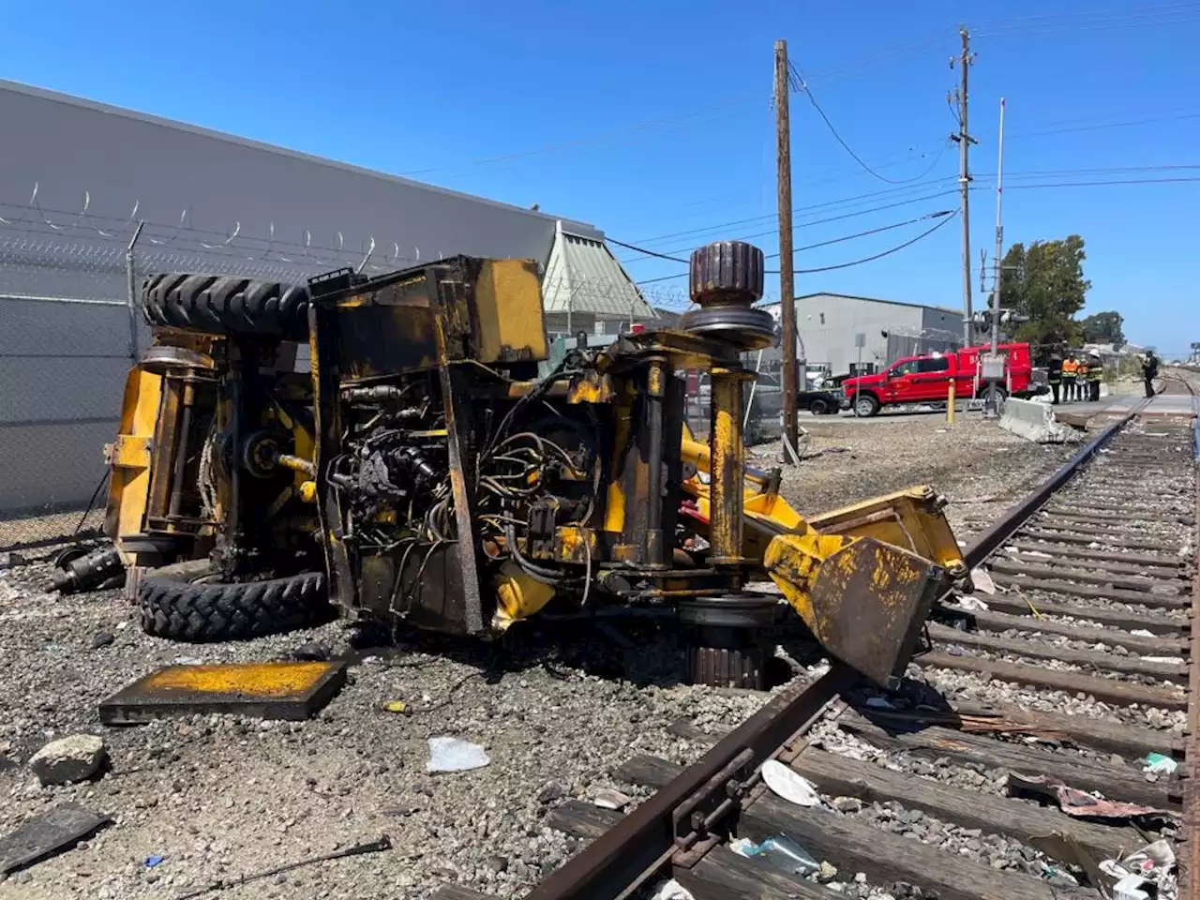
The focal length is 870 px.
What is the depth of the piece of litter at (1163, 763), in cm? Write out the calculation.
Edges: (1145, 761), (1179, 765)
Physical size ≈ 13.7 cm
Size in the image = √((1179 - 1145)² + (765 - 761)²) = 34 px
Depth = focal length × physical size / size in the image = 870 × 13.7 / 34 = 350.6 cm
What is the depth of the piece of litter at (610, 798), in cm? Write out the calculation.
Edges: (595, 795), (629, 803)
Physical size ≈ 12.9 cm
Size in the image = √((629 - 595)² + (803 - 795)²) = 35 px
Depth = focal length × physical size / size in the image = 870 × 12.9 / 35 = 320.7 cm
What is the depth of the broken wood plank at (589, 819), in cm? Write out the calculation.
Edges: (549, 810), (611, 828)
Physical size ≈ 22.3 cm
Size in the image = √((611 - 549)² + (828 - 810)²) = 65 px
Depth = focal length × physical size / size in the image = 870 × 22.3 / 65 = 298.5 cm
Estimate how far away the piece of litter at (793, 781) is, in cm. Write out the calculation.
Edges: (761, 766), (820, 805)
Physical size ≈ 25.6 cm
Size in the image = √((820 - 761)² + (805 - 766)²) = 71 px
Depth = focal length × physical size / size in the image = 870 × 25.6 / 71 = 313.7 cm
